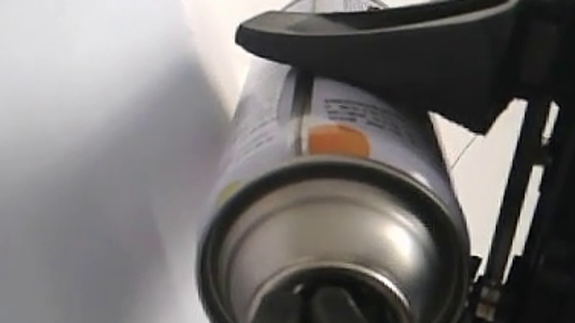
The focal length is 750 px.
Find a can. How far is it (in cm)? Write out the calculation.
Pixel: (334, 194)
Edges: (214, 192), (468, 258)
Span in the image = sqrt((468 - 214)^2 + (258 - 192)^2) = 262 px
Real span: about 5.1 cm
Distance = focal length * real span / span in the image = 750 * 5.1 / 262 = 14.6 cm
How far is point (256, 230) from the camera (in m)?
0.137
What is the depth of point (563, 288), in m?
0.166
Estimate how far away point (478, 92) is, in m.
0.167
